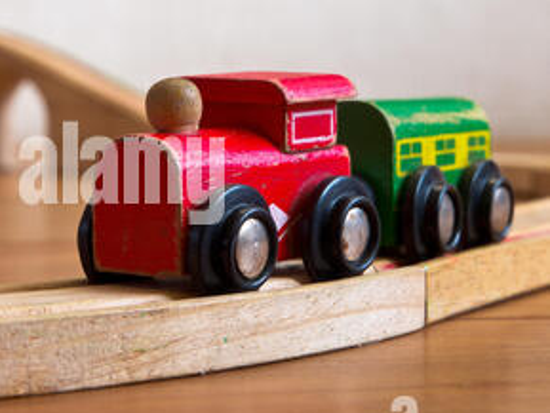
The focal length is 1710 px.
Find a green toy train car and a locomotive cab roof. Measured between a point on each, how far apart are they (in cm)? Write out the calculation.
Green toy train car: pixel (429, 172), depth ≈ 36.8 cm
Locomotive cab roof: pixel (276, 105), depth ≈ 33.6 cm
Difference across the image ≈ 3.8 cm
Depth difference = 36.8 − 33.6 = 3.2 cm
Total distance = √(difference across the image² + depth difference²) = √(3.8² + 3.2²) = 5.0 cm
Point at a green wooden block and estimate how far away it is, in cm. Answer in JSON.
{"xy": [410, 145], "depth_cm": 37.0}
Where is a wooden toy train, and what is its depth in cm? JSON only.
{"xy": [288, 183], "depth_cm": 33.8}
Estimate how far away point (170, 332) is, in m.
0.31
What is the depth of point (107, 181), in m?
0.33
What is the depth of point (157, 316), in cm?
30.7
